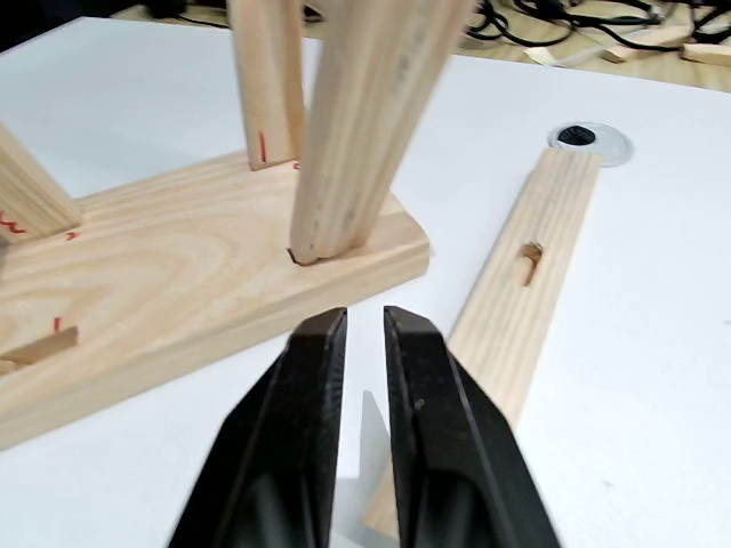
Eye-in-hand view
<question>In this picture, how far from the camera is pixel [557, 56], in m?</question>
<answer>0.36 meters.</answer>
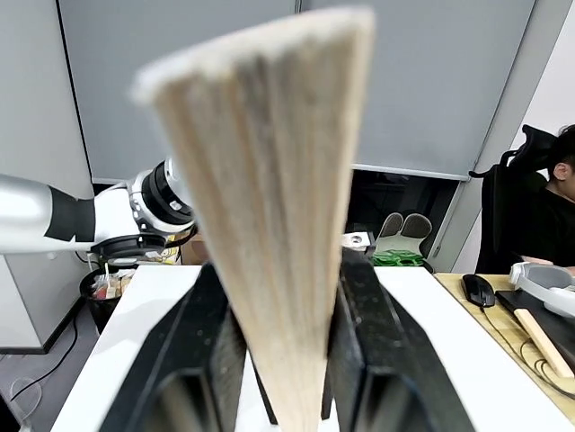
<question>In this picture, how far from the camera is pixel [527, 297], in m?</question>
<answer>0.62 meters.</answer>
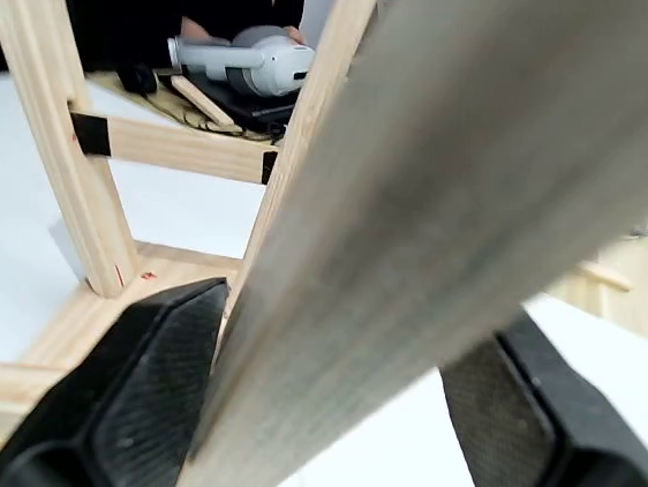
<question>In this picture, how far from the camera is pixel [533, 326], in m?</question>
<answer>0.07 meters.</answer>
